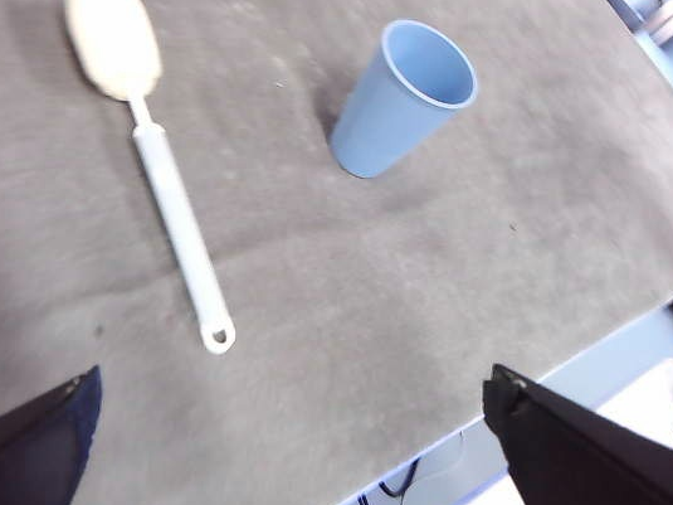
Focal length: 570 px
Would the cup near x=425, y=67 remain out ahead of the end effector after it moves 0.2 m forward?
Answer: yes
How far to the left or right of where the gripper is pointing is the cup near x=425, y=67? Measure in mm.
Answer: right 98 mm
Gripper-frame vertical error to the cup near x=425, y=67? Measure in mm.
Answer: up 64 mm
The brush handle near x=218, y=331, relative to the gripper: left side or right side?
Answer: left
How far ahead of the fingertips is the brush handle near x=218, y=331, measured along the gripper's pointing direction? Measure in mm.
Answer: ~209 mm
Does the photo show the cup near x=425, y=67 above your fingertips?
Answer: yes
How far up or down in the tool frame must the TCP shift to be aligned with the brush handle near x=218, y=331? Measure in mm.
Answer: down 91 mm
